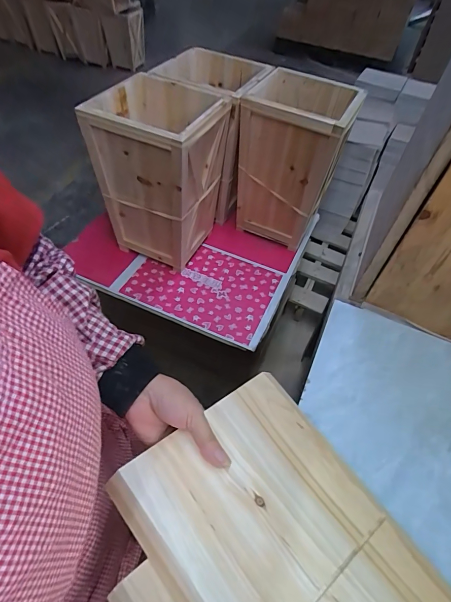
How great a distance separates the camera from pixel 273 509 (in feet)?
1.120

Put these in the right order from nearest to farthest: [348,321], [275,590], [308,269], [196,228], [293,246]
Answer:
[275,590]
[348,321]
[196,228]
[293,246]
[308,269]

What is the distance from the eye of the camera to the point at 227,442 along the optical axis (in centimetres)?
37.9

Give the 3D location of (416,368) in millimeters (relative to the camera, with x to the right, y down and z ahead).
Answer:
(276, 97, 498)

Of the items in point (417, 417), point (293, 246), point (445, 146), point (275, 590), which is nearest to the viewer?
point (275, 590)

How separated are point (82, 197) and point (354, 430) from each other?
187.0cm

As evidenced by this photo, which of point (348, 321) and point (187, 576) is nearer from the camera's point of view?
point (187, 576)

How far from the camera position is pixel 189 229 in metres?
0.892

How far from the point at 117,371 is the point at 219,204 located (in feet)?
2.575

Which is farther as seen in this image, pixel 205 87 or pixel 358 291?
pixel 205 87

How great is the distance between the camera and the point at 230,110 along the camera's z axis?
2.725ft

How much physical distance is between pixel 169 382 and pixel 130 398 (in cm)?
4.7

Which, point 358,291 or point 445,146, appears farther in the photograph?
point 358,291

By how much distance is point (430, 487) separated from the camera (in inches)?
15.84

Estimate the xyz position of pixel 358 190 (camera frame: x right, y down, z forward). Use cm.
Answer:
(56.0, -46.4, 148.9)

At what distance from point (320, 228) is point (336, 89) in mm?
806

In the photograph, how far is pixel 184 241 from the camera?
2.939ft

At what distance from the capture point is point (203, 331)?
0.854 meters

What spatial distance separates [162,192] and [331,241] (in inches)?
44.95

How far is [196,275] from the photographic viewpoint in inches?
38.23

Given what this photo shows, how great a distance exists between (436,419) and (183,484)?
341mm

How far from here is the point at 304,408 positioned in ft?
1.489

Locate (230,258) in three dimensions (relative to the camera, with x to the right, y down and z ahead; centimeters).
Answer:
(1.4, -12.4, 102.3)
